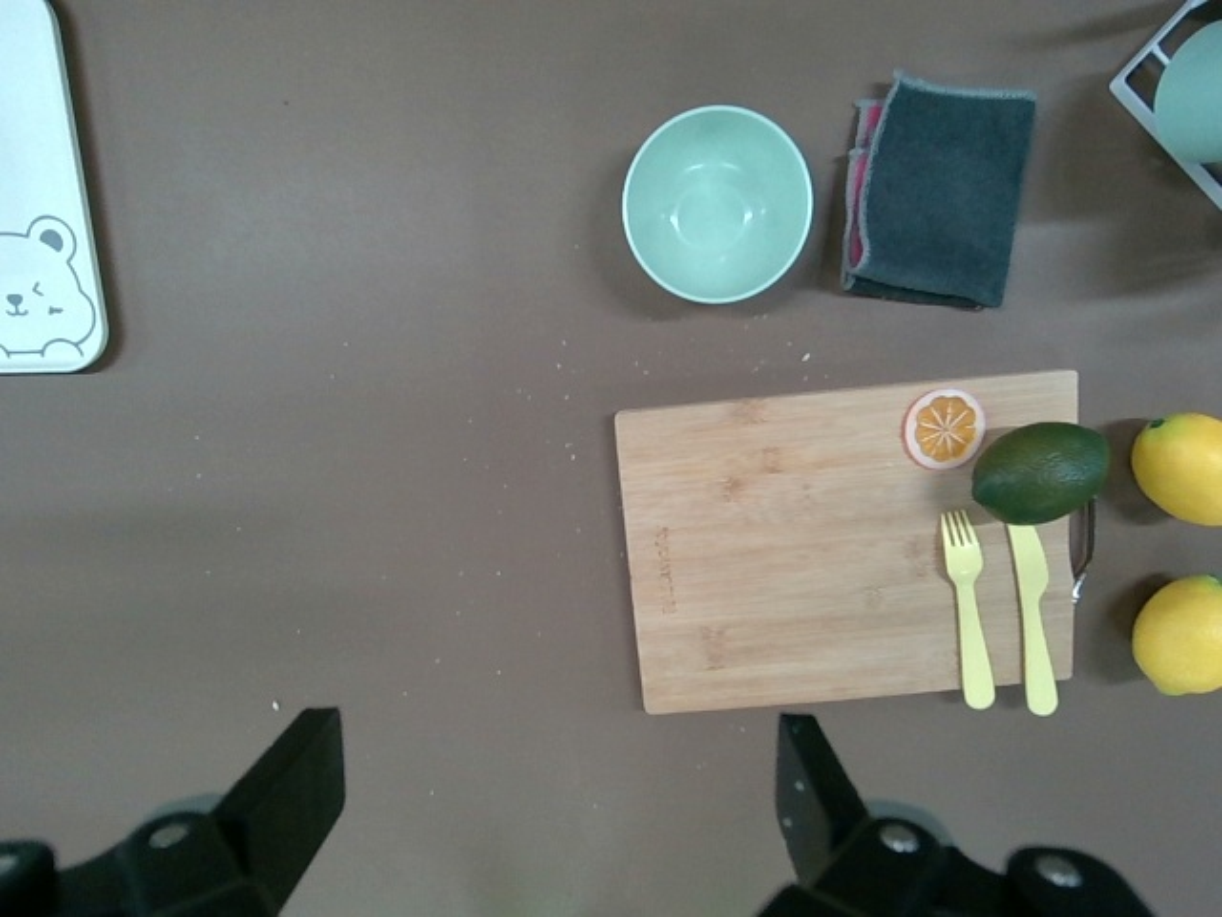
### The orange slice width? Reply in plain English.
About 5.6 centimeters across.

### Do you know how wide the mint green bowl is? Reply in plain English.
12.0 centimeters or so.

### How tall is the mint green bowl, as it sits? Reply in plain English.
It's 4.9 centimeters tall.

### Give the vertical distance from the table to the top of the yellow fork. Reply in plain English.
Its top is 2.6 centimeters up.

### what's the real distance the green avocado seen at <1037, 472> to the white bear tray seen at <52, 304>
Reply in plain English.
I'd say 70.3 centimeters.

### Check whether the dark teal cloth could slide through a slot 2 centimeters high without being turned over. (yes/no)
no

